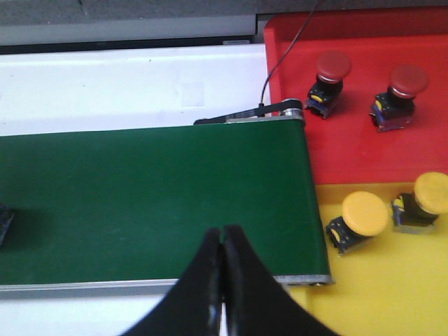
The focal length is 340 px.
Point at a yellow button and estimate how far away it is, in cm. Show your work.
Location: (365, 211)
Edge pixels: (365, 192), (365, 235)
Size in pixels = 235 - 192 = 43 px
Actual size ≈ 3.6 cm
Distance = focal length × actual size / size in pixels = 340 × 3.6 / 43 = 28.5 cm
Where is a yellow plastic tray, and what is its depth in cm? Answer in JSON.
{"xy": [389, 290], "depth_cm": 32.6}
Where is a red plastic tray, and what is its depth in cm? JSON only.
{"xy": [380, 40], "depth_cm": 48.1}
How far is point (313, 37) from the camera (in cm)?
48.4
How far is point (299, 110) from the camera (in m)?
0.350
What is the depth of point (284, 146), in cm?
33.0
